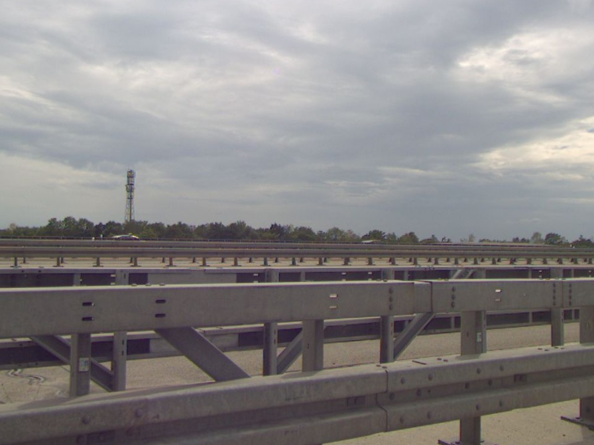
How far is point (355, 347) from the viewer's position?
27.9 ft

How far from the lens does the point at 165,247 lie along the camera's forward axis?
22.3m

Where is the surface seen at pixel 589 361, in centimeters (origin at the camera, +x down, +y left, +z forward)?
(88, -190, 455)

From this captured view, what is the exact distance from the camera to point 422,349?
8.61 m

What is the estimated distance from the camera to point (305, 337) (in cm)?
578

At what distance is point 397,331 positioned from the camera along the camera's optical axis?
6456 millimetres

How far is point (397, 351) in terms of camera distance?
8339mm

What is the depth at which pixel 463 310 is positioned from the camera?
4.29m

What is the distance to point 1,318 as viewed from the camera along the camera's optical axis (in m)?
9.28

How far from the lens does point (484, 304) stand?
4.16m
